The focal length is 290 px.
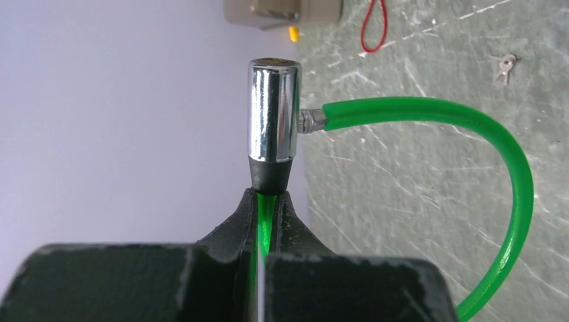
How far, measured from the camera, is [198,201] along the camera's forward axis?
76.9 centimetres

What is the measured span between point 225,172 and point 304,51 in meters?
0.394

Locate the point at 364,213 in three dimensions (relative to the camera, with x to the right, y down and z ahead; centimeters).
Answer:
(18.4, 11.7, 66.5)

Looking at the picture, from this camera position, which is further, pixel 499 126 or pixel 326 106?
pixel 499 126

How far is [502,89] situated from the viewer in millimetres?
374

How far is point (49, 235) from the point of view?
0.640 meters

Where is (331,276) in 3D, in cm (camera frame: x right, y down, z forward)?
(0.5, 1.3, 3.3)

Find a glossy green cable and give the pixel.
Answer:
(470, 121)

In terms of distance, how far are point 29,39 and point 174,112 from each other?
0.308 m

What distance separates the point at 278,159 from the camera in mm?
124

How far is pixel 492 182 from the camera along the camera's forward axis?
0.401 meters

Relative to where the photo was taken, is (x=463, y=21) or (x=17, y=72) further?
(x=17, y=72)

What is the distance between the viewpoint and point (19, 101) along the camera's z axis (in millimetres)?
590

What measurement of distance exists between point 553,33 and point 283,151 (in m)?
0.389

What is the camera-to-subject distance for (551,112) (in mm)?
333

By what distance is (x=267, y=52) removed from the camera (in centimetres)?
81.0

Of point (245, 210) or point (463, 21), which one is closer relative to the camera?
point (245, 210)

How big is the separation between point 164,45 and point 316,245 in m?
0.751
